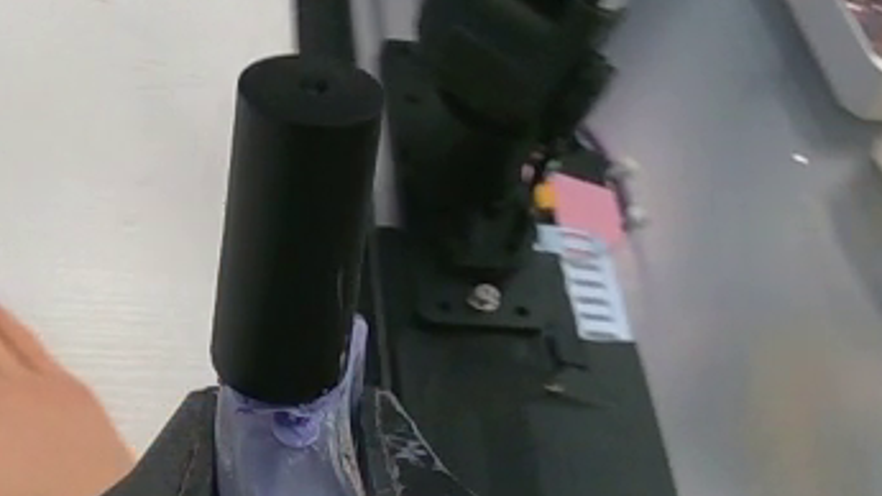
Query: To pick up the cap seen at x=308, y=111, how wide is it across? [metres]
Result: ~0.015 m
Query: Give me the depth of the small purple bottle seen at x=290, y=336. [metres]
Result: ~0.109 m
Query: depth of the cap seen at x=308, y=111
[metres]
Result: ~0.093 m
